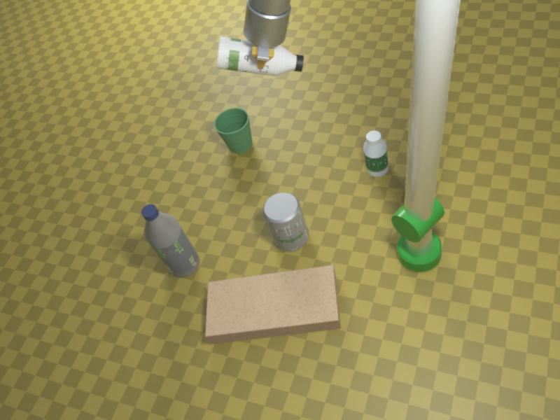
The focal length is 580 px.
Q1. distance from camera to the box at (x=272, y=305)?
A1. 107.8 cm.

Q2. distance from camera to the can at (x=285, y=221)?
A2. 109.9 cm.

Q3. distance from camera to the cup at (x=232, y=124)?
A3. 138.6 cm.

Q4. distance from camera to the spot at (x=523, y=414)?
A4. 91.0 cm.

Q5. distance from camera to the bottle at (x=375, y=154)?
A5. 119.5 cm.

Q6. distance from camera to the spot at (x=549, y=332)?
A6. 97.6 cm.

